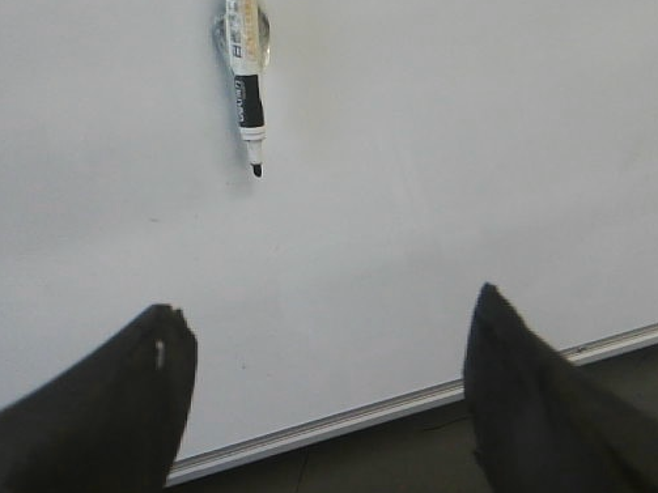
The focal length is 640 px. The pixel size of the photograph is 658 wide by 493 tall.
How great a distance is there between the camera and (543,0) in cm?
37.4

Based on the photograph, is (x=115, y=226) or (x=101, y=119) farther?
(x=115, y=226)

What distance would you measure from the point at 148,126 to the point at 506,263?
0.25 metres

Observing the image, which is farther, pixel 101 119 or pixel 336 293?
pixel 336 293

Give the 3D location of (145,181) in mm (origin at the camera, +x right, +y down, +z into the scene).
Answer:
(-104, -37, 365)

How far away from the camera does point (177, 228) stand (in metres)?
0.38

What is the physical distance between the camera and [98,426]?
0.277ft

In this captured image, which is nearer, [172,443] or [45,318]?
[172,443]

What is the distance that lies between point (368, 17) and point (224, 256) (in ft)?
0.54

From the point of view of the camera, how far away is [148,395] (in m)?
0.10

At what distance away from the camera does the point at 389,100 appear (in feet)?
1.24

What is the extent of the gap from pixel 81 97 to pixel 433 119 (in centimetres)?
20.2

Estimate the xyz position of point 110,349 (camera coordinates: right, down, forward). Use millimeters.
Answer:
(-33, 15, 98)

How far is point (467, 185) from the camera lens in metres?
0.41

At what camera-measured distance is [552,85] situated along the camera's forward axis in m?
0.40

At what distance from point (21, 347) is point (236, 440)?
0.505 ft

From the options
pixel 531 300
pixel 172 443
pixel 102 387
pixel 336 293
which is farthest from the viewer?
pixel 531 300

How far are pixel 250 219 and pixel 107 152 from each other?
0.09 m

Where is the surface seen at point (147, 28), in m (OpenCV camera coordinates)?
(-0.095, -0.115, 0.331)

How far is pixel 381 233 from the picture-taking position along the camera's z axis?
1.359 ft

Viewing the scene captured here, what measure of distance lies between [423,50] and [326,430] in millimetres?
270

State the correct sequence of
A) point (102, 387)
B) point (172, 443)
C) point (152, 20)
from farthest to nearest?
point (152, 20), point (172, 443), point (102, 387)

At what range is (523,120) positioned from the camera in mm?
404
